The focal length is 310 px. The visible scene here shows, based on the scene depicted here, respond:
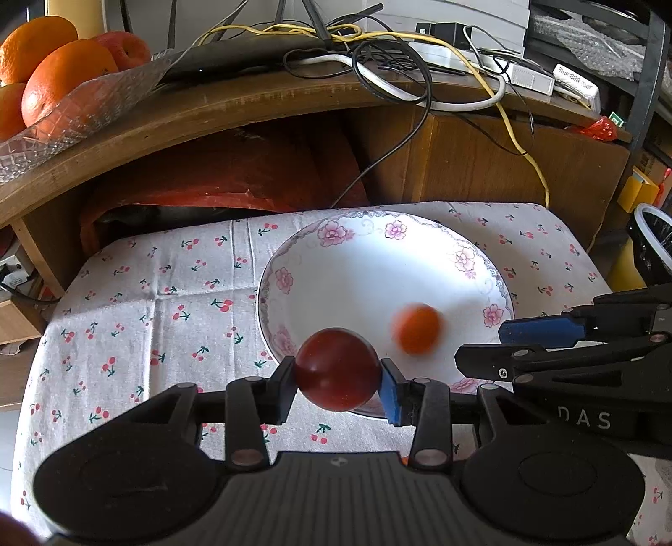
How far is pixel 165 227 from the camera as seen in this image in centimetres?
29.9

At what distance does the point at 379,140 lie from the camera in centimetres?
38.3

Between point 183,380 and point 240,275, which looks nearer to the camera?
point 183,380

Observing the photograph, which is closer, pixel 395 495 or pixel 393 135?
pixel 395 495

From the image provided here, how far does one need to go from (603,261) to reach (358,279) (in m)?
0.684

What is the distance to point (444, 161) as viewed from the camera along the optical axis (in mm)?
289

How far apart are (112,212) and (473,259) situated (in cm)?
35.2

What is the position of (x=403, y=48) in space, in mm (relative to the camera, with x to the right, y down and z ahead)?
(70, -255, 251)

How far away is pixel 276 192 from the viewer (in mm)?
304

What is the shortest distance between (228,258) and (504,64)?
459 mm

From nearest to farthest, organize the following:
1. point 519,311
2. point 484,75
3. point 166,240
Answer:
1. point 519,311
2. point 166,240
3. point 484,75

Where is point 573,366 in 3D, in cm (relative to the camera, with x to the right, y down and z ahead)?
(8.3, 2.6, 8.5)

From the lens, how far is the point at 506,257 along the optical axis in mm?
280

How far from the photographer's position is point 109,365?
19.3 cm

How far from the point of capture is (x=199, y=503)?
43 millimetres

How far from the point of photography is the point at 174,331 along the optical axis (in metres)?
0.220

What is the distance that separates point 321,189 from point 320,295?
177mm

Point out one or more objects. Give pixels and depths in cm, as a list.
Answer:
- dark red fruit (336, 368): 12.8 cm
